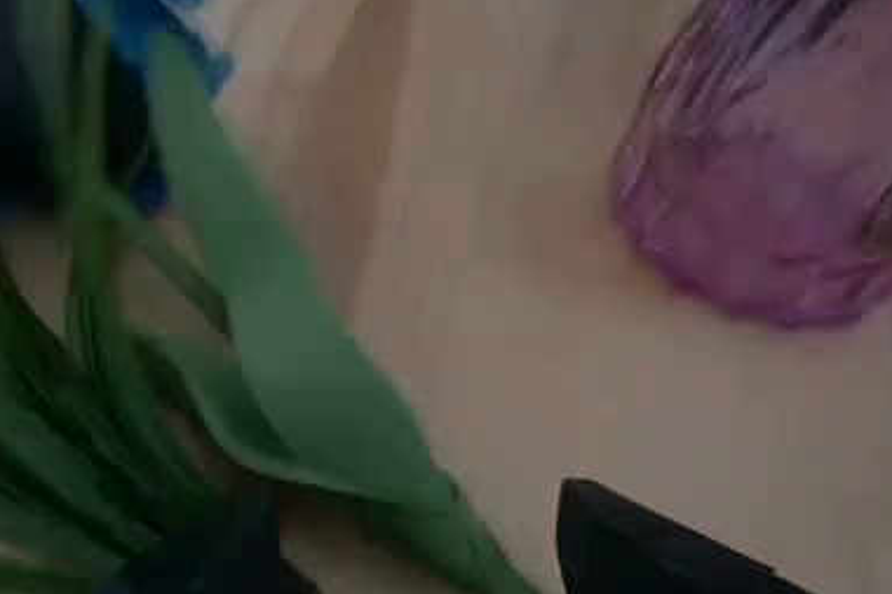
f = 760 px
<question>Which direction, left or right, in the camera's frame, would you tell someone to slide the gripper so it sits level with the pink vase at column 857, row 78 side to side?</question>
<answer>right</answer>
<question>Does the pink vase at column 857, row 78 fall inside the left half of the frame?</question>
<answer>no</answer>
